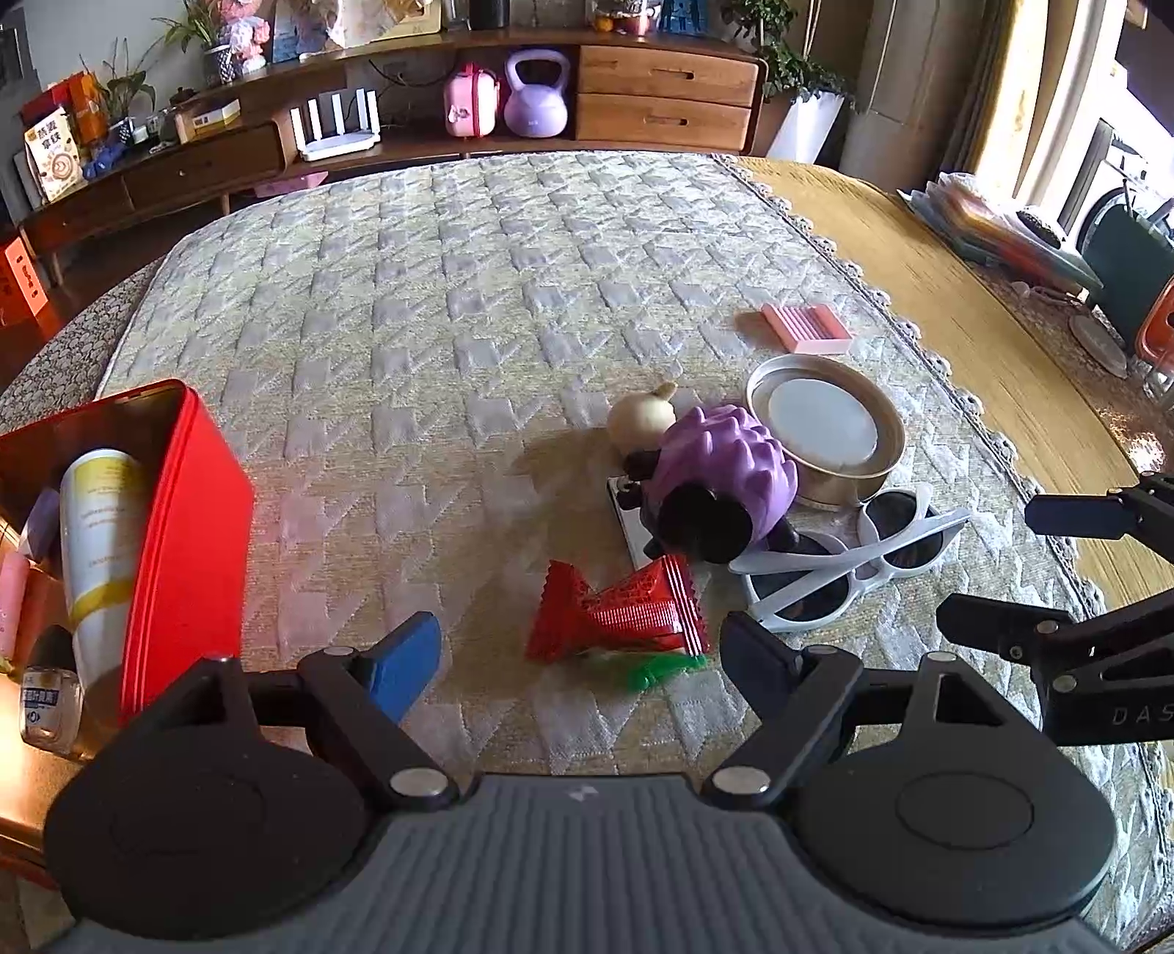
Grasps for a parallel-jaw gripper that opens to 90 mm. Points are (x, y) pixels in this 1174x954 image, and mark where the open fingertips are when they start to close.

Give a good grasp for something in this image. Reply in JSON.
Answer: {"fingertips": [[618, 556], [619, 702]]}

